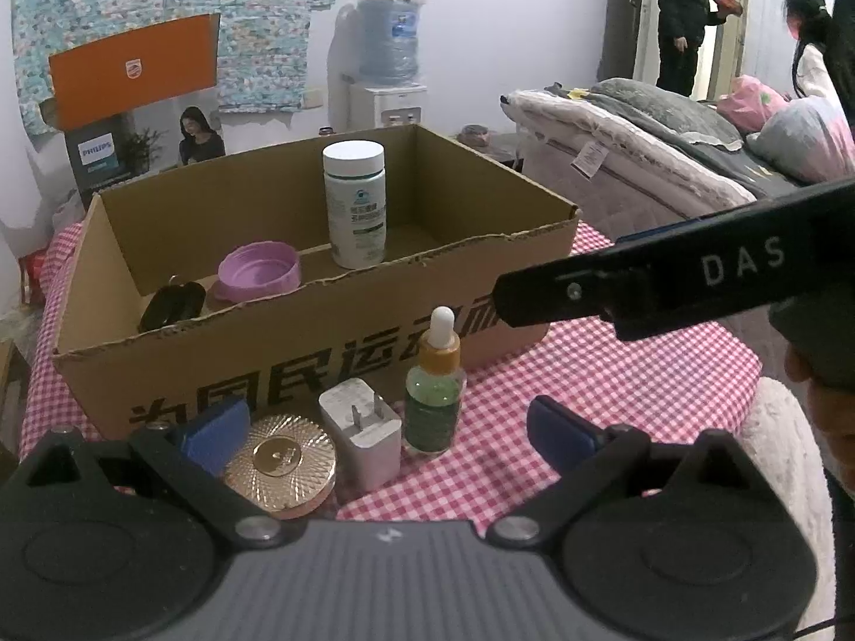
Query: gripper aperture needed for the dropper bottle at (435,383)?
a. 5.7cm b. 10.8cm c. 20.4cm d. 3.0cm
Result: d
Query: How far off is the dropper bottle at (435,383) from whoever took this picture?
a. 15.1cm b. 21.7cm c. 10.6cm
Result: b
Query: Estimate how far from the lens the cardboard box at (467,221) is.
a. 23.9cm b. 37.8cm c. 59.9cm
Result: b
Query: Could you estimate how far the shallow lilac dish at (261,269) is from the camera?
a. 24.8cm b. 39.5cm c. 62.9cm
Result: b
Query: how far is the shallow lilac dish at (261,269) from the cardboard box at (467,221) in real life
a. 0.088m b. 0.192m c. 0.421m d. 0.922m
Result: b
